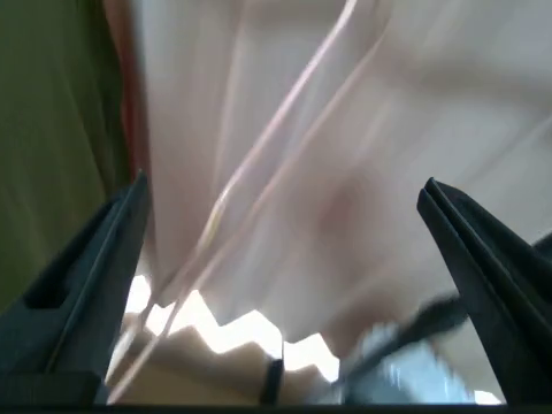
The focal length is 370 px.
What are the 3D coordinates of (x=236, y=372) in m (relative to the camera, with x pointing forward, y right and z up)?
(1.041, -0.112, -0.463)

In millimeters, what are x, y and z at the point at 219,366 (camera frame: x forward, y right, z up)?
(1035, -160, -445)

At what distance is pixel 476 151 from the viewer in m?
0.455

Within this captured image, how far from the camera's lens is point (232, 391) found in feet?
3.335

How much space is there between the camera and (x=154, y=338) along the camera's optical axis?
1019 millimetres

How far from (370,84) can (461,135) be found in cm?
13.0

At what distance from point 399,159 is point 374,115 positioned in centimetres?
8.0

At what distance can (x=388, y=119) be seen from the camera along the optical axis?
1.413 feet

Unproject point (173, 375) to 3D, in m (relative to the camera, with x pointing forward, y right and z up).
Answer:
(0.989, -0.277, -0.453)

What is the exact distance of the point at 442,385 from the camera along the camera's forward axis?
699mm

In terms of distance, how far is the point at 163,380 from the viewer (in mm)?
975

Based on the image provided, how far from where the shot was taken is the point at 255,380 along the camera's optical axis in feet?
3.433

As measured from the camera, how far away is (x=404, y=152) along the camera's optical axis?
469 mm

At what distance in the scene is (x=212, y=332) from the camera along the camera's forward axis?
107.2cm
